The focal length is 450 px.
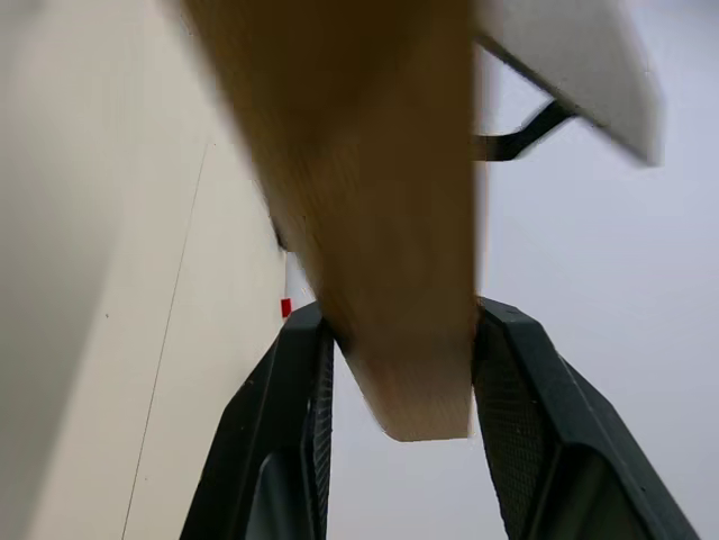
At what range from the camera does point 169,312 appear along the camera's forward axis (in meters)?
0.270

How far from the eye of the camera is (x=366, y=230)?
61 millimetres

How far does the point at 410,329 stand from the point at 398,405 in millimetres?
33

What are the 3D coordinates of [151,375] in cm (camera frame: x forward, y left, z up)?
(23.9, 11.0, -5.7)

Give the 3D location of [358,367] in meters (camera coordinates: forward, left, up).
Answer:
(0.088, -0.001, -0.019)

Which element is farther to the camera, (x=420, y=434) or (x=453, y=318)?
(x=420, y=434)

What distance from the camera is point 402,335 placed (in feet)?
0.256

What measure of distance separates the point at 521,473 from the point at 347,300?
0.037 meters

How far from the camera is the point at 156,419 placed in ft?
0.793

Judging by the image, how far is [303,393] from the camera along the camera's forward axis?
0.208 feet

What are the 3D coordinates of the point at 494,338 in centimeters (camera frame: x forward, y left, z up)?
(7.4, -2.4, -1.2)

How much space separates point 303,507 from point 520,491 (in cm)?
3.2

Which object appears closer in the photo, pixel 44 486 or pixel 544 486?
pixel 544 486

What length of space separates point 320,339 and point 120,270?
17.6cm

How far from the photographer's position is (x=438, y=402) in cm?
10.0

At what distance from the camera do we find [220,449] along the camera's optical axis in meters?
0.060

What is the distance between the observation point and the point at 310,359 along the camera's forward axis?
6.7 cm

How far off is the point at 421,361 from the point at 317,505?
1.24 inches

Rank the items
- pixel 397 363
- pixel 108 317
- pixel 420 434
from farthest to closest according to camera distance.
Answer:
1. pixel 108 317
2. pixel 420 434
3. pixel 397 363

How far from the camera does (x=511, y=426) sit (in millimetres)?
68

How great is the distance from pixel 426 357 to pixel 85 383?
0.507ft

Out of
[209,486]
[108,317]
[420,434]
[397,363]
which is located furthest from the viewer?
[108,317]

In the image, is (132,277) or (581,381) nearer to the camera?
(581,381)
